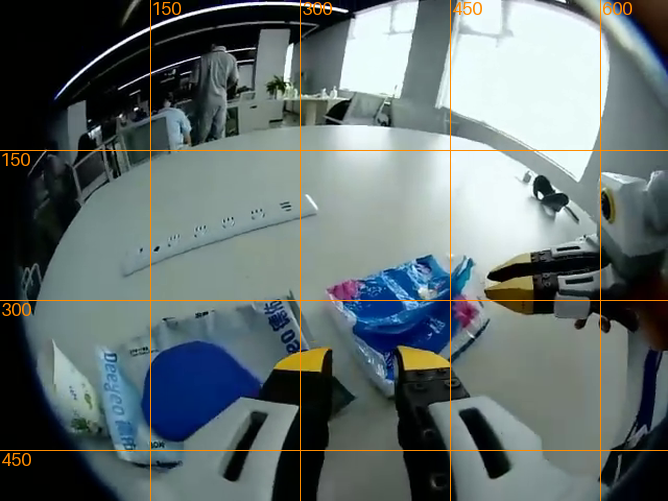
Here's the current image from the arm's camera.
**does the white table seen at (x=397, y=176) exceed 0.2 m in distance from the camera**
yep

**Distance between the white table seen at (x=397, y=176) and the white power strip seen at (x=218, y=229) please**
0.343 m

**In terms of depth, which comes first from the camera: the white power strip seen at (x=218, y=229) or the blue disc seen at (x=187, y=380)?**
the blue disc

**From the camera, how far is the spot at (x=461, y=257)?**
0.263 m

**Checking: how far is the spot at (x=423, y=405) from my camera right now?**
0.063 m

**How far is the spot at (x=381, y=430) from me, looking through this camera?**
0.117 m

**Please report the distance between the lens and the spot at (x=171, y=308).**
0.155 m

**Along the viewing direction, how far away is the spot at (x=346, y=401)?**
0.114 m

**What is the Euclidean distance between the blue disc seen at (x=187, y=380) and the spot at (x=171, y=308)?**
0.085 m

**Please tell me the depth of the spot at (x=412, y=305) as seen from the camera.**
0.174 m

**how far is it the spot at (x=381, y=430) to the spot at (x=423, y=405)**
0.086 m

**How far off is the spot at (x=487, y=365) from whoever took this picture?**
0.156 m

